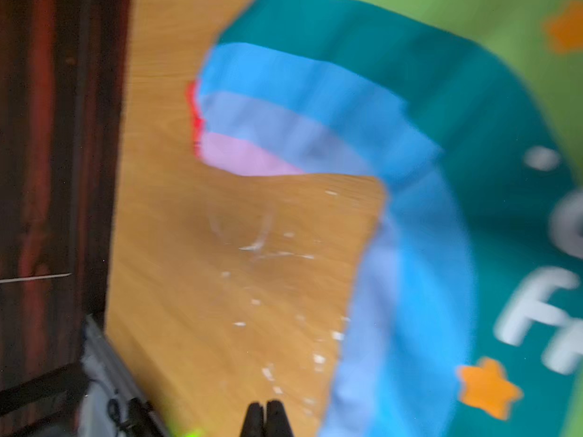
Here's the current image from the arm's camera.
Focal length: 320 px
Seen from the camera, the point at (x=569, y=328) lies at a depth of 133 mm.
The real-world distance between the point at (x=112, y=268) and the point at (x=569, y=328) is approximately 528 mm.
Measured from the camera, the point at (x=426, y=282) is 165 mm away.
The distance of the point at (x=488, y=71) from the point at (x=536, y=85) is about 17 mm.
